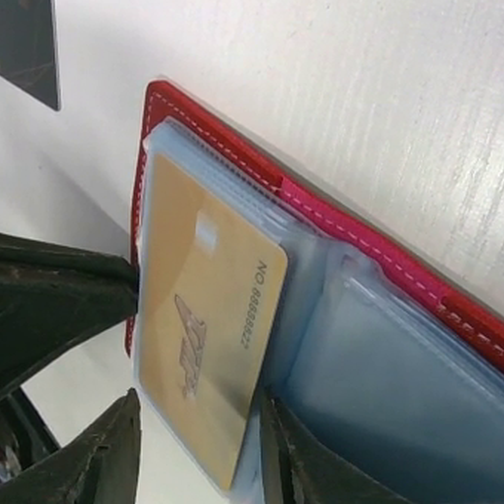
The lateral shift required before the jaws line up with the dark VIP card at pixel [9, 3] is 3 inches to the left.
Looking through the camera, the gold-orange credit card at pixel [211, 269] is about 6 inches away.
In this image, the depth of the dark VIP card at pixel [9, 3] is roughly 9 inches.
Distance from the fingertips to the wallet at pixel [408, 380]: 2 inches.
